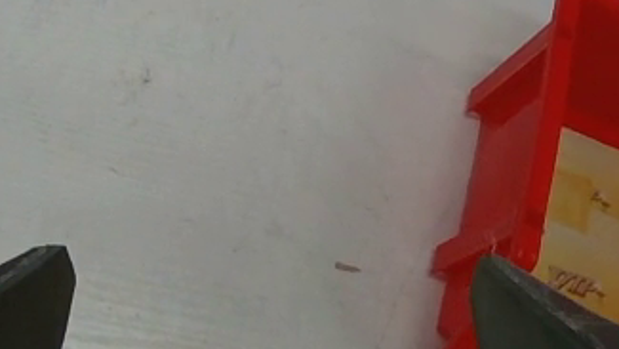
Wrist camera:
- the red bin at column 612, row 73 left-right relation to gripper: right
- camera depth of the red bin (metres): 0.365
